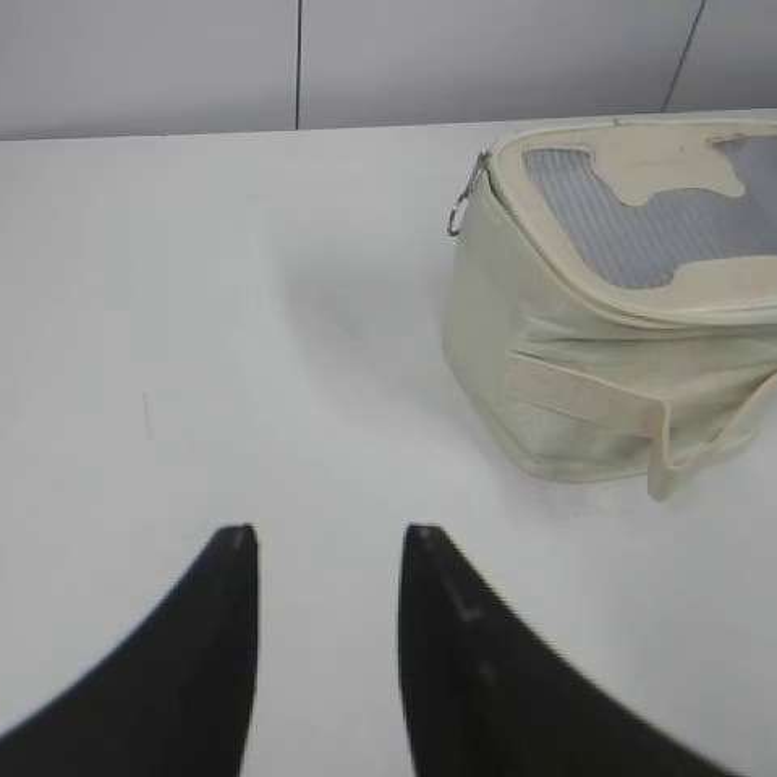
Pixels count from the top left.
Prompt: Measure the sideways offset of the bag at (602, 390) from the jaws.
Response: Right: 13.8 cm.

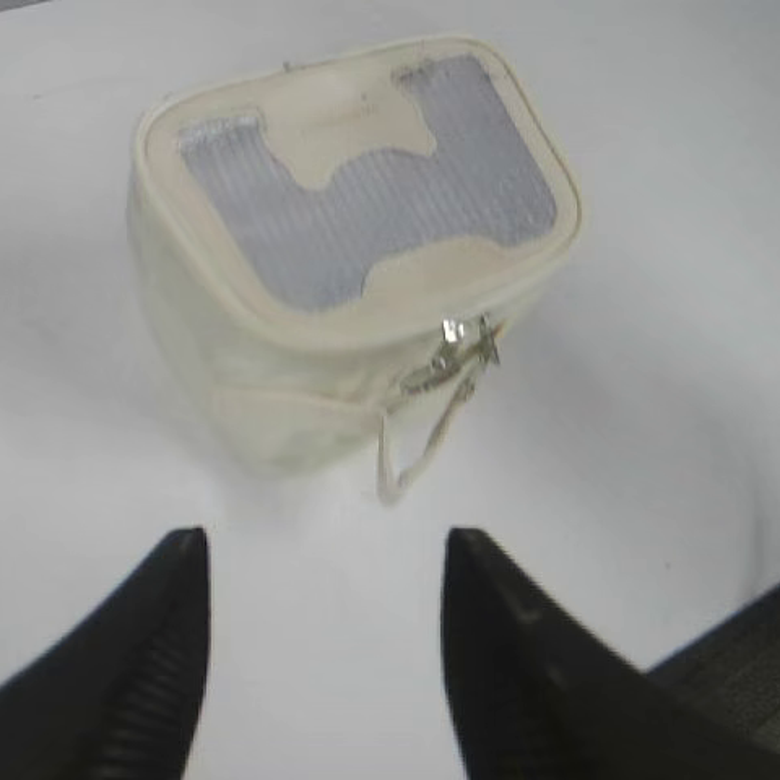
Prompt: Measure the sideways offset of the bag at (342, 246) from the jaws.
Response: Right: 1.0 cm.

